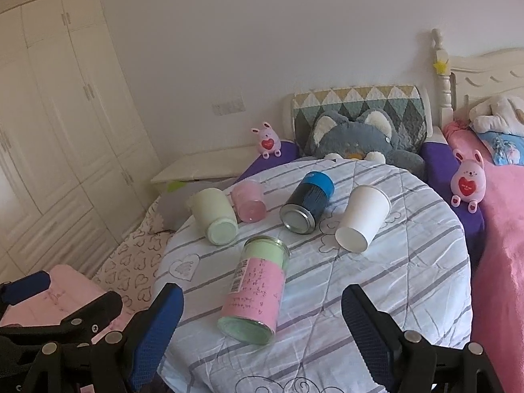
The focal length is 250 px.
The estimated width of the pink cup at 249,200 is 6.1 cm.
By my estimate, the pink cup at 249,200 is 45.9 cm from the camera.
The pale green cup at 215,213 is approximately 7.0 cm in width.
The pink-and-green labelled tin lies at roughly 26.8 cm from the camera.
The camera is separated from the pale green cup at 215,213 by 43.6 cm.
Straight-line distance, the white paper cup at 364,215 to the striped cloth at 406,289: 11.9 cm.
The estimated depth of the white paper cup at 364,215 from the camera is 32.8 cm.
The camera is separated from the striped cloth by 26.6 cm.
